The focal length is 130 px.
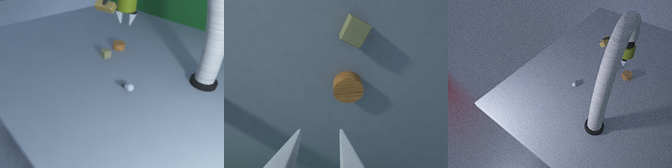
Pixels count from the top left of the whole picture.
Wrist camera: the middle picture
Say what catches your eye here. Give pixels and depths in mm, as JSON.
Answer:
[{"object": "cylinder", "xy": [348, 87], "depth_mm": 223}, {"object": "block", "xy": [355, 31], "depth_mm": 165}]

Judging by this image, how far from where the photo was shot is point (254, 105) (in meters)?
0.287

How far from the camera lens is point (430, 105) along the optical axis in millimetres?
285

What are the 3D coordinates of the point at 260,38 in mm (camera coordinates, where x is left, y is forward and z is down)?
(120, 202, -72)

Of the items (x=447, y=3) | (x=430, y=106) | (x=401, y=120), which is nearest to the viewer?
(x=447, y=3)

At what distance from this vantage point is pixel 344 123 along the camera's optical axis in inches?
12.71

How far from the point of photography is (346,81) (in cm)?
21.6

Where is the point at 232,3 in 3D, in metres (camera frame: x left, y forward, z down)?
(0.144, 0.175, -0.112)

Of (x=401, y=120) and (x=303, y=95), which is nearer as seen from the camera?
(x=303, y=95)

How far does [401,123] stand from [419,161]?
0.235 m

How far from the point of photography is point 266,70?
236 millimetres

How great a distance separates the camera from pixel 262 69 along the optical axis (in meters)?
0.234

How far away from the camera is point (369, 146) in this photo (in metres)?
0.384

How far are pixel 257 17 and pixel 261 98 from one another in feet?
0.534

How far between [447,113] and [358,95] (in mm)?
237

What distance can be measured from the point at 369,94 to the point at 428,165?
426 millimetres

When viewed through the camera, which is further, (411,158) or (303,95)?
(411,158)

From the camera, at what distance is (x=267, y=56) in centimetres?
21.9
